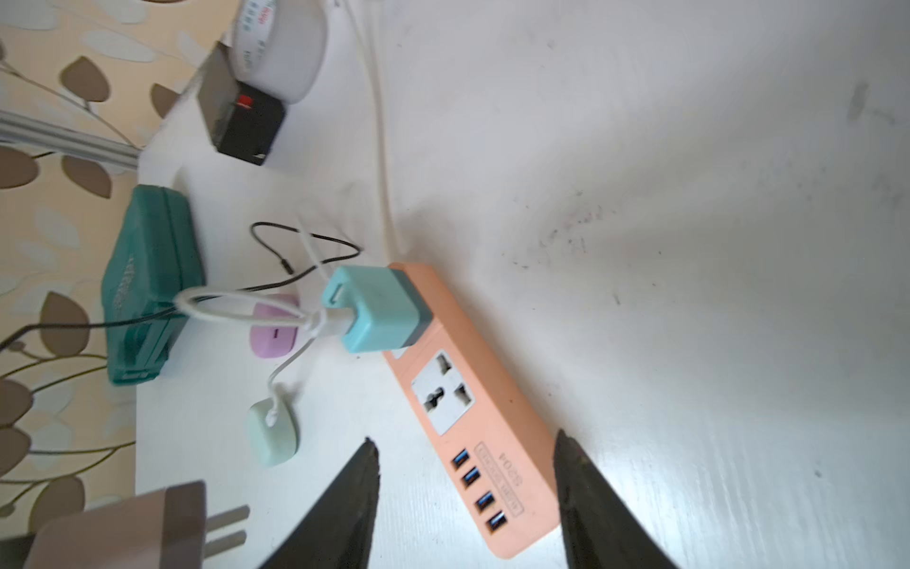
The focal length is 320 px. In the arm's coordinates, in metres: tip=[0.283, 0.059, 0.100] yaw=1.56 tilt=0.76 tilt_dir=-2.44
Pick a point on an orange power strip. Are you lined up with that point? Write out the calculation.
Orange power strip: pixel (498, 395)
Spot straight below the gripper: (554, 393)
Offset right in the picture ≈ -0.023 m
Offset up in the picture ≈ 0.000 m
Picture right, in the arm's axes = (cos(yaw), sin(yaw)) = (cos(1.56), sin(1.56)) = (0.011, 1.000)
Picture up, in the arm's axes = (-sin(yaw), cos(yaw)) = (-1.000, 0.011)
Move = offset right * picture right + offset up * picture up = -0.023 * (0.011, 1.000) + 0.000 * (-1.000, 0.011) = (0.000, -0.023) m
Goal = tip + move = (0.283, 0.059) + (0.000, -0.023) = (0.283, 0.036) m
Distance to move = sqrt(0.000^2 + (-0.023)^2) = 0.023 m
Lined up (within 0.02 m)? 0.023 >= 0.02, so no
